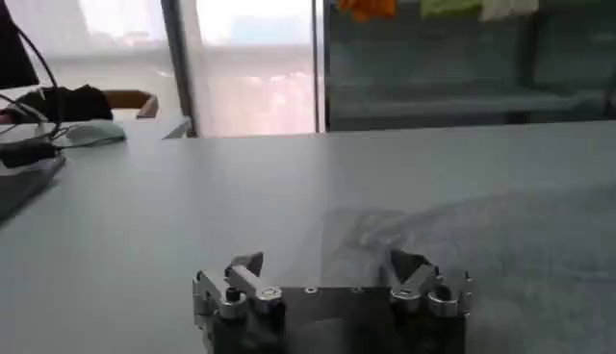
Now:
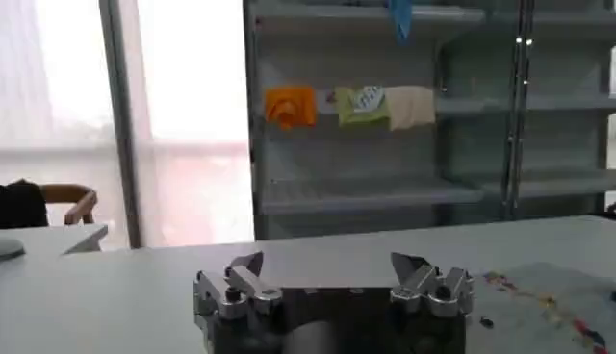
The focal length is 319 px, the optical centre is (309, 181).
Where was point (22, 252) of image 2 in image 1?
[124, 137]
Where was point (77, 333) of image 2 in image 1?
[218, 198]
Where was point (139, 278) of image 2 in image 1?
[251, 158]
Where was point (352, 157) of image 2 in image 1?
[422, 61]
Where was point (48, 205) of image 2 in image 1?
[114, 111]
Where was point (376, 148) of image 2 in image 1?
[451, 51]
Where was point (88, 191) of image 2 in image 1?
[149, 97]
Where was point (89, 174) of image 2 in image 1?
[146, 80]
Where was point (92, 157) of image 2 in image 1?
[148, 62]
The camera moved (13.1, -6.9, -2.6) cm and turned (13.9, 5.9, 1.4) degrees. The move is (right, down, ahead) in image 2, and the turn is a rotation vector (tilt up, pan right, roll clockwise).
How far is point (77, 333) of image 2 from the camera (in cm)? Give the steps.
Same point in image 1: (218, 198)
Lens distortion: small
Corrected for the turn = (218, 198) rotated by (-13.9, -5.9, -1.4) degrees = (177, 283)
Shift in x = 177 − 77 = 100 px
Pixels from centre = 177 − 309 = -132 px
Depth = (focal length × move right − pixels from centre × move ahead) ÷ shift = (319 × 13.1 − (-132) × (-2.6)) ÷ 100 = (4178.9 − 343.2) ÷ 100 = 3835.7 ÷ 100 = 38.4 cm
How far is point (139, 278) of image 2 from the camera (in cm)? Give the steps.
Same point in image 1: (251, 158)
Lens distortion: small
Corrected for the turn = (251, 158) rotated by (-13.9, -5.9, -1.4) degrees = (216, 238)
Shift in x = 216 − 139 = 77 px
Pixels from centre = 216 − 309 = -93 px
Depth = (focal length × move right − pixels from centre × move ahead) ÷ shift = (319 × 13.1 − (-93) × (-2.6)) ÷ 77 = (4178.9 − 241.8) ÷ 77 = 3937.1 ÷ 77 = 51.1 cm
